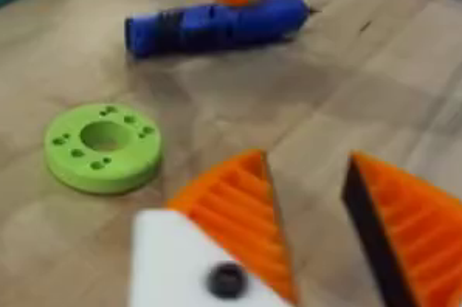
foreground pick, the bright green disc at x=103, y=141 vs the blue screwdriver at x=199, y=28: bright green disc
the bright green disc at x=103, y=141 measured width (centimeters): 8.4
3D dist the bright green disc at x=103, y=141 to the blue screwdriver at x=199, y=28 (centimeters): 18.0
